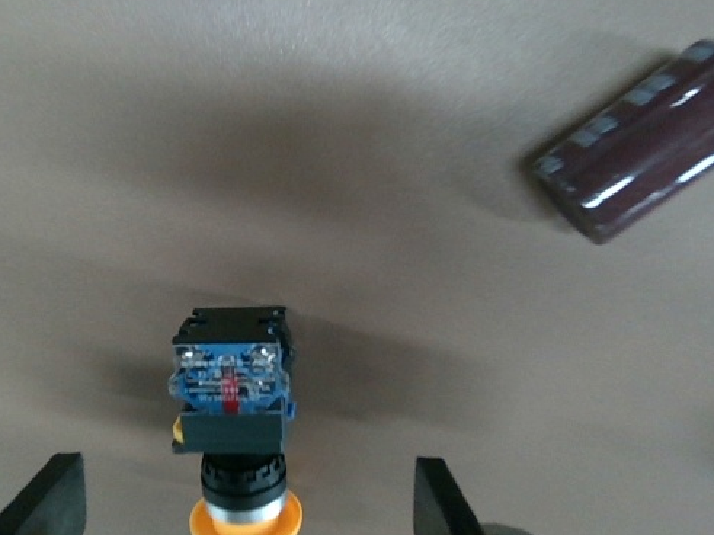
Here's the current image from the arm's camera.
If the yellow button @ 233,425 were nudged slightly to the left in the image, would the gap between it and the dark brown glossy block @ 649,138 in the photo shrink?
No
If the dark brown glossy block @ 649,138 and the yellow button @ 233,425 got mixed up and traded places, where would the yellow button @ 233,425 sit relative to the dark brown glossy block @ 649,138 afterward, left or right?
Right
